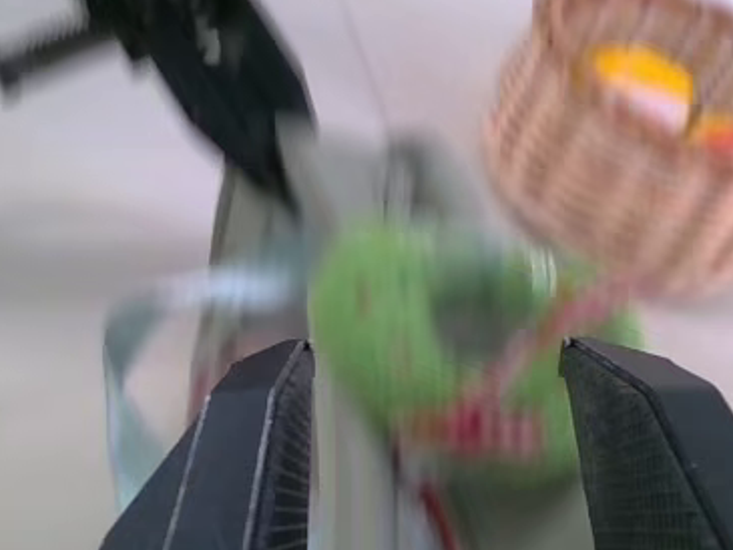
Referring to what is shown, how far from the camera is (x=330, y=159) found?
0.223 meters

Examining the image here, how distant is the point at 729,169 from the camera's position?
0.415 m

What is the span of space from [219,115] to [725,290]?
38.5cm

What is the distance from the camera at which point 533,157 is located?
45.3cm

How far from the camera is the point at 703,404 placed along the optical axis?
2.92 inches

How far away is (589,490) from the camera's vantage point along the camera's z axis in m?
0.092

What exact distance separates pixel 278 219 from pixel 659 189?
254 millimetres

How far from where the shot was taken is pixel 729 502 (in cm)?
6.3

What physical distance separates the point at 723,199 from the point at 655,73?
154 mm

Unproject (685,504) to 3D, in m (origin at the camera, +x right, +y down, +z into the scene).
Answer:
(0.026, 0.019, 0.064)

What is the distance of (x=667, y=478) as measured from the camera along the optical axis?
2.67 inches

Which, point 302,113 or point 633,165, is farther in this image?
point 633,165

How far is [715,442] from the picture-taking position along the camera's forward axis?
0.227 feet

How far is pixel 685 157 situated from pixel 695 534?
379mm

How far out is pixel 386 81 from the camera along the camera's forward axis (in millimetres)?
549

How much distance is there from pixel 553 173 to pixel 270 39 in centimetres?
24.1

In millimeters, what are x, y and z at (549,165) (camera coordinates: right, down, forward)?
(101, -60, 445)

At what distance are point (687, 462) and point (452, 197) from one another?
16.5cm

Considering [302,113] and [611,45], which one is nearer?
[302,113]

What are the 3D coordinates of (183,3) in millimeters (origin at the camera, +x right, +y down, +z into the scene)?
(-51, -76, 226)
